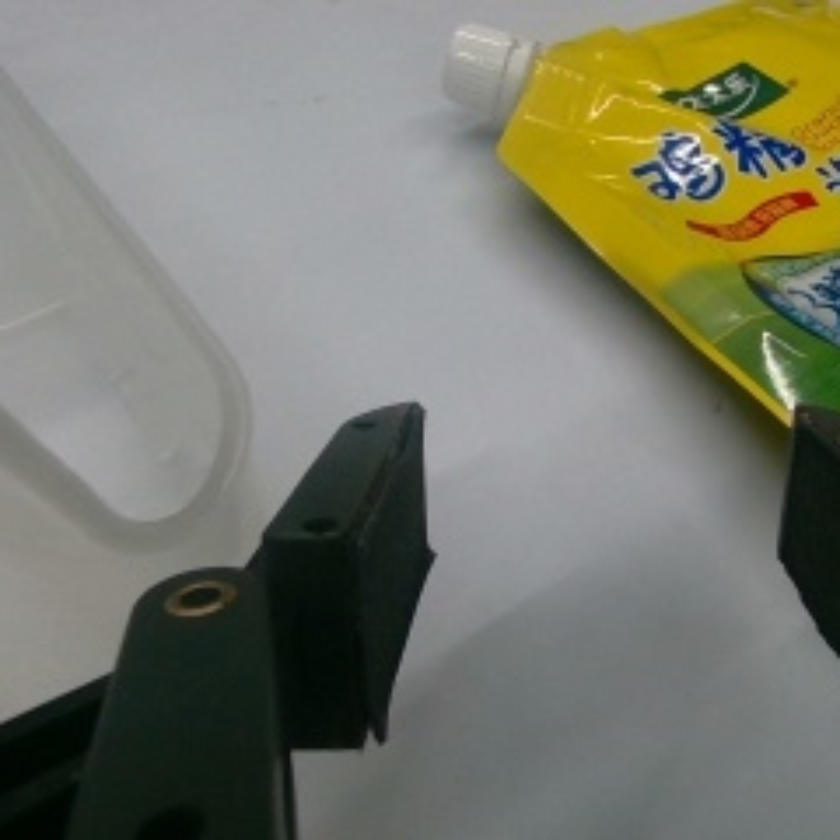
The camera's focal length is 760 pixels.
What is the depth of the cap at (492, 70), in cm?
18.8
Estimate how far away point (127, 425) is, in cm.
14.4
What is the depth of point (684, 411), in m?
0.143
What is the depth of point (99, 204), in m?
0.188
